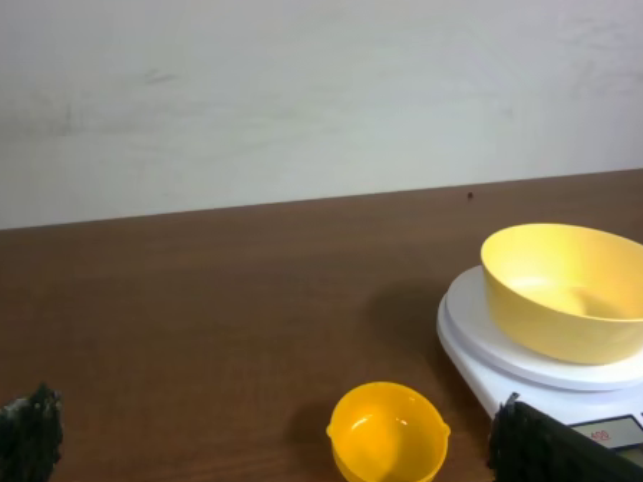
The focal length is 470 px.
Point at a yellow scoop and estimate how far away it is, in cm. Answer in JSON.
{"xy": [386, 429], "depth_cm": 28.0}
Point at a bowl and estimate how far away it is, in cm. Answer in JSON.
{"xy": [587, 291], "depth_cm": 34.9}
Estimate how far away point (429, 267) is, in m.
0.475
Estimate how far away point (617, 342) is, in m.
0.268
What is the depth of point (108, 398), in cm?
33.7
